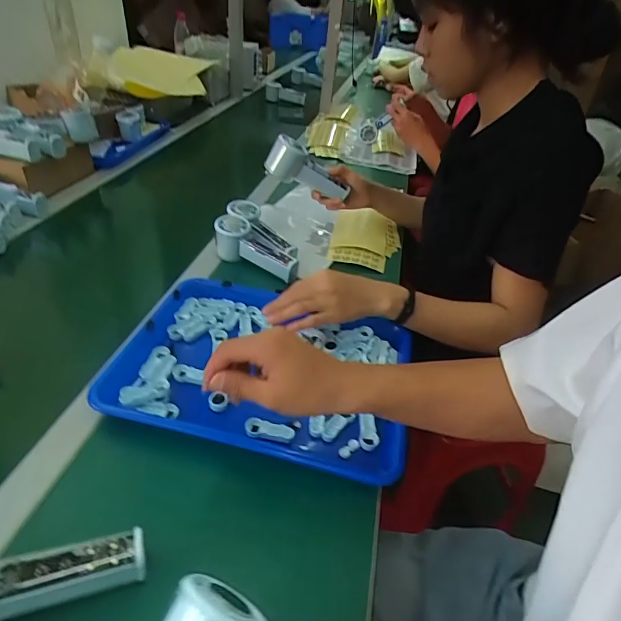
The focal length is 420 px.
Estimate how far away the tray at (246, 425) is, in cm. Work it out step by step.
Endpoints: (95, 378), (405, 460)
Physical size ≈ 39.1 cm
Size in the image = √((405 − 95)² + (460 − 378)²) = 321 px
Depth = focal length × physical size ÷ size in the image = 420 × 39.1 ÷ 321 = 51.2 cm
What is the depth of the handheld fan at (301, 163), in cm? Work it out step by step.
Endpoints: (269, 150), (349, 190)
Physical size ≈ 15.6 cm
Size in the image = √((349 − 269)² + (190 − 150)²) = 89 px
Depth = focal length × physical size ÷ size in the image = 420 × 15.6 ÷ 89 = 73.6 cm
